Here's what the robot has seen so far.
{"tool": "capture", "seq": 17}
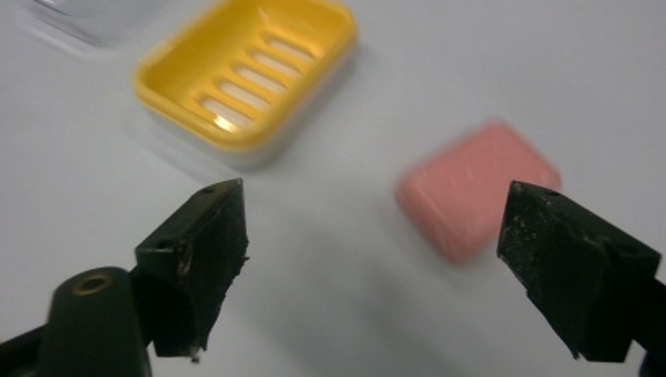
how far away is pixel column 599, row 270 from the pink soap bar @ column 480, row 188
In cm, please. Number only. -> 11.7
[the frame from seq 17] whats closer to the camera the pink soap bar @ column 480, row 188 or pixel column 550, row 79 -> pink soap bar @ column 480, row 188
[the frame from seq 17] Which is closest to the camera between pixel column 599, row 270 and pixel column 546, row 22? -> pixel column 599, row 270
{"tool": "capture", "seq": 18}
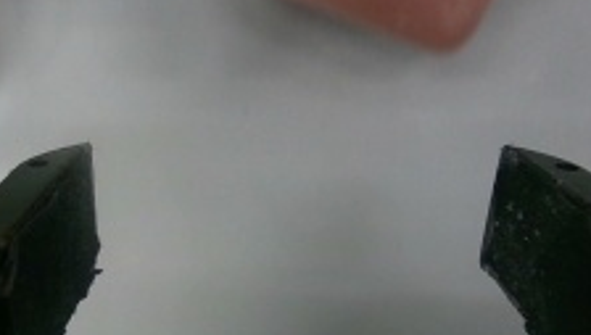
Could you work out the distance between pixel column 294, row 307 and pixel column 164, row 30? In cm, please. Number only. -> 9.1
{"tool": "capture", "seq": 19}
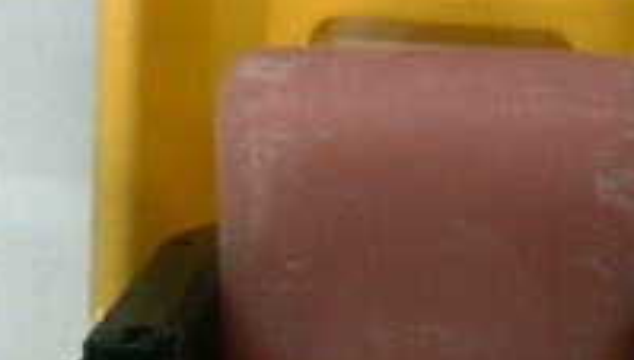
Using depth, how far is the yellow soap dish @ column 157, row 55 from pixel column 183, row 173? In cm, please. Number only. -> 1.7
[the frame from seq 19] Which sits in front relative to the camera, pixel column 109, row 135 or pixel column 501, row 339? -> pixel column 501, row 339
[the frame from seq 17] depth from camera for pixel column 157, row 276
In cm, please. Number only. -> 6.7
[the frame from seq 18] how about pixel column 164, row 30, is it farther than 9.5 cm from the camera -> yes
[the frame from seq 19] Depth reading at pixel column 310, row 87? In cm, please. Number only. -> 6.9
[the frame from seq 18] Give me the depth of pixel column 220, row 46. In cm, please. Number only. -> 15.2
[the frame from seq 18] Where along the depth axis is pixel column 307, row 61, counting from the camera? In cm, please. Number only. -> 15.4
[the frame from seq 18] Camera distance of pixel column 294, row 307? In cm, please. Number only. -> 17.8
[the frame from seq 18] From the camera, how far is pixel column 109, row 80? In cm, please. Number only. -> 15.5
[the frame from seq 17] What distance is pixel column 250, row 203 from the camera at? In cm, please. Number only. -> 20.6
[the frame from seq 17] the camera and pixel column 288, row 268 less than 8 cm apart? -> no
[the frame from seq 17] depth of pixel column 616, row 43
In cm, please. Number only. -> 27.1
